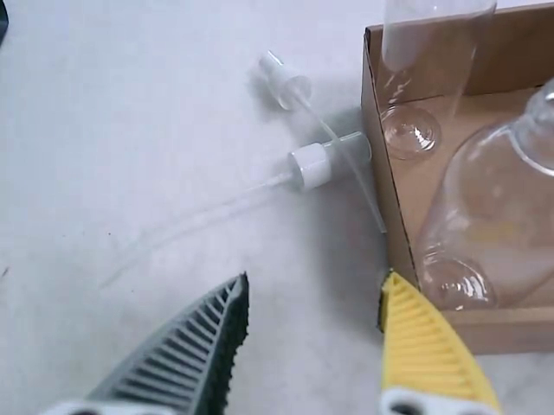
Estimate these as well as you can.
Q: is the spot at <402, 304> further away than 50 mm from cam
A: yes
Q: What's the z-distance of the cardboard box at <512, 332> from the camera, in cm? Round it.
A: It's about 12 cm away.
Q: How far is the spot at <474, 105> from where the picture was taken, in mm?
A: Depth: 187 mm.
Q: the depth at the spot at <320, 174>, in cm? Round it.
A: Looks like 17 cm.
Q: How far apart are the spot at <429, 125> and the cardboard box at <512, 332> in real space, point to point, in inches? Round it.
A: That's roughly 4 in.
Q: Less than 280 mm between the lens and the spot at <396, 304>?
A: yes
